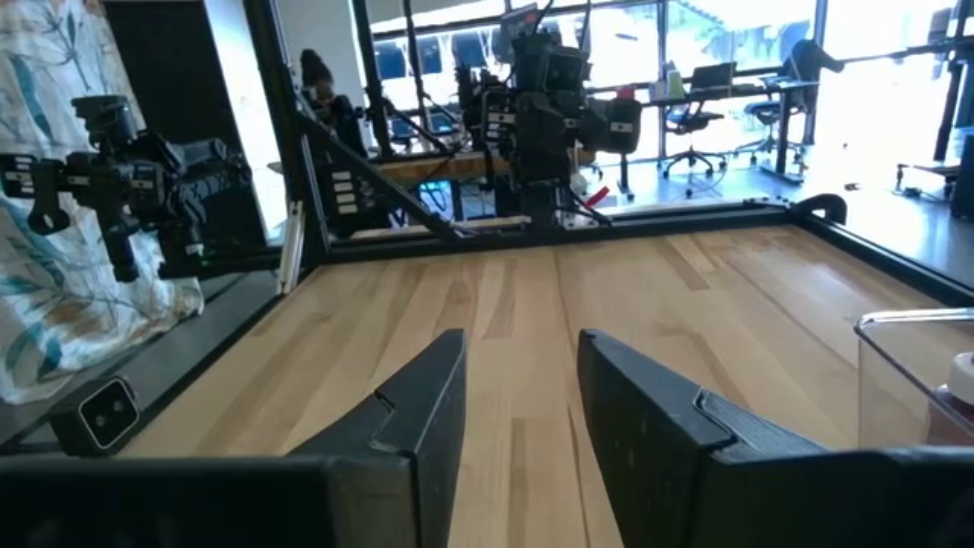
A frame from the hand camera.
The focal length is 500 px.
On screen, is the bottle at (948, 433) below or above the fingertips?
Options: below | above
below
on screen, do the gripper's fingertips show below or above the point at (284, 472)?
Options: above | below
above
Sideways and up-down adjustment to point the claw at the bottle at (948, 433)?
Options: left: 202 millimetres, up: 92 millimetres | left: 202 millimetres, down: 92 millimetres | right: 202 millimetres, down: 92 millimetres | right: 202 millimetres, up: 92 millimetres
right: 202 millimetres, down: 92 millimetres
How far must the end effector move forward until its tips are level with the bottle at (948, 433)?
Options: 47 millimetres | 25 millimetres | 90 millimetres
90 millimetres
